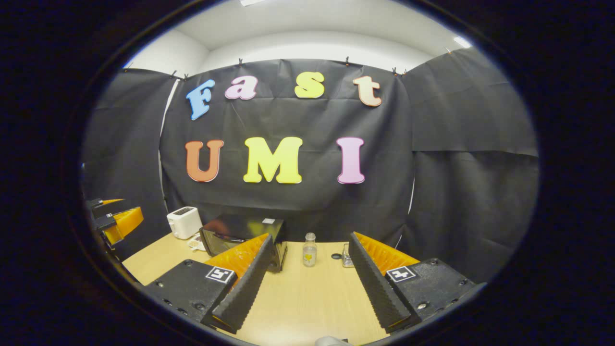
Q: Which has the lower depth value, the spot at pixel (267,156) or the spot at pixel (232,233)?
A: the spot at pixel (232,233)
Q: Can you tell how far the spot at pixel (331,183) is from the camera in inches?
A: about 34.5 in
Q: Camera distance of the spot at pixel (297,64) in inches?
A: about 32.6 in
